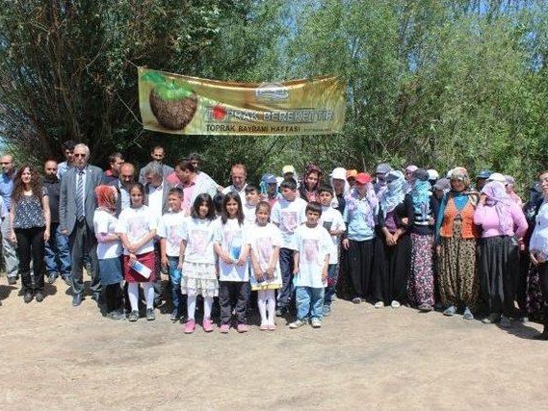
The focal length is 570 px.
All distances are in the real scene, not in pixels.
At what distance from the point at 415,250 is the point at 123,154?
18.1ft

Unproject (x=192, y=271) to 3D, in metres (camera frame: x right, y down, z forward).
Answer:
(-0.89, 0.72, 6.15)

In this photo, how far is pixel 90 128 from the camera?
9.62 m

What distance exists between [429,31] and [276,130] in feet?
11.3

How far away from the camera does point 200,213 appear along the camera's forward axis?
6166mm

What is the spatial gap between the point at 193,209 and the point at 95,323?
1.76 m

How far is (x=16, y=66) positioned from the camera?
8943mm

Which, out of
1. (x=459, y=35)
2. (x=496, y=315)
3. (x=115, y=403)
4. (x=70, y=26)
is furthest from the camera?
(x=459, y=35)

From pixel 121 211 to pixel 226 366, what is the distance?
248 cm

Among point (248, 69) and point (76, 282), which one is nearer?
point (76, 282)

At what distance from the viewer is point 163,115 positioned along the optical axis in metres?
9.03

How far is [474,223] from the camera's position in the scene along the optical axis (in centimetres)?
642

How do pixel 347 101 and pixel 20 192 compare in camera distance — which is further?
pixel 347 101

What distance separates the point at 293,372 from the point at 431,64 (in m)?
7.05

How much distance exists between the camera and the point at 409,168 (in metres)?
7.02

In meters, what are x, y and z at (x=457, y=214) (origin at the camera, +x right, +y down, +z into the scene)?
(2.10, 0.10, 6.49)

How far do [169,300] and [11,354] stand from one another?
7.13ft

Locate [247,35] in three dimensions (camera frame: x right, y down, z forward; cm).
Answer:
(-49, -307, 1025)

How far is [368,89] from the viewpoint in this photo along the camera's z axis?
9699mm

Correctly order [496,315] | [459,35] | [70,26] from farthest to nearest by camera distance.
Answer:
[459,35] → [70,26] → [496,315]

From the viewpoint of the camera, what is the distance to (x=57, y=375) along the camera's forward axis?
4.90 meters

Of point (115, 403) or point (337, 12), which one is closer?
point (115, 403)

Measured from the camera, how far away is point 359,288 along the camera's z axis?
23.9ft
